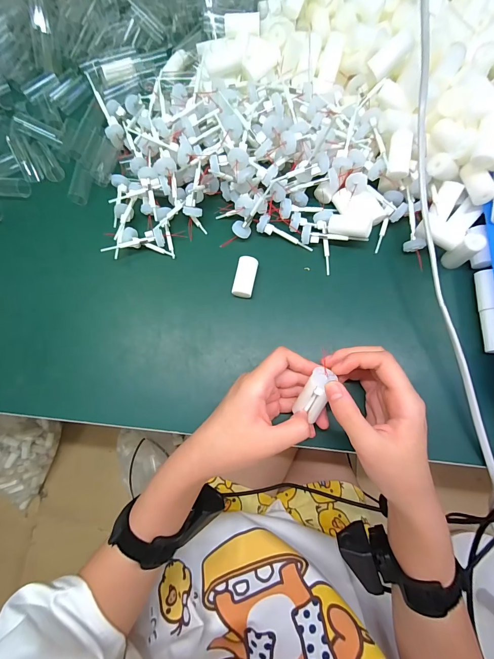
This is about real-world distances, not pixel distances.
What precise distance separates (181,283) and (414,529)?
1.005ft

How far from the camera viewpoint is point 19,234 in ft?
1.234

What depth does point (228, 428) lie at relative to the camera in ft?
0.783

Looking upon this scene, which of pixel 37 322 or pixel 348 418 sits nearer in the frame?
pixel 348 418

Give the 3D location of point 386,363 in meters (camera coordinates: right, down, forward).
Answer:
(0.109, 0.027, 0.236)

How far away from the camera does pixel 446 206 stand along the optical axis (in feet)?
1.017

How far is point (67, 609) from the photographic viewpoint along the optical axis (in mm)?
253

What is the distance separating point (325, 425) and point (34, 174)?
44.7cm

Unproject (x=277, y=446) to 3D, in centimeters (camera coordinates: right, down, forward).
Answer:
(2.3, 9.0, 23.2)

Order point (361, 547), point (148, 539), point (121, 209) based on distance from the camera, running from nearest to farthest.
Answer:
1. point (148, 539)
2. point (361, 547)
3. point (121, 209)

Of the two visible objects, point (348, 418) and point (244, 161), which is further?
point (244, 161)

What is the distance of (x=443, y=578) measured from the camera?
0.248m

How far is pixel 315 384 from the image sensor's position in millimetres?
249

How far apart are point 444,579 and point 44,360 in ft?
1.436

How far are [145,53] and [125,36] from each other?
1.32 inches

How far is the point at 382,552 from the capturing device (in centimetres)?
28.3

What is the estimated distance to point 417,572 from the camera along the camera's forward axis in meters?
0.254

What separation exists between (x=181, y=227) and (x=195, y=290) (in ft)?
0.273

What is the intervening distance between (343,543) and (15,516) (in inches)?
46.27

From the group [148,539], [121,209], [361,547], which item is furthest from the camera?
[121,209]

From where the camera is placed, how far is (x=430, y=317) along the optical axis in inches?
12.10

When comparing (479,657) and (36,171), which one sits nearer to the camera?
(479,657)

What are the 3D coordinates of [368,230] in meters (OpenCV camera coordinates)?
(0.123, -0.100, 0.307)
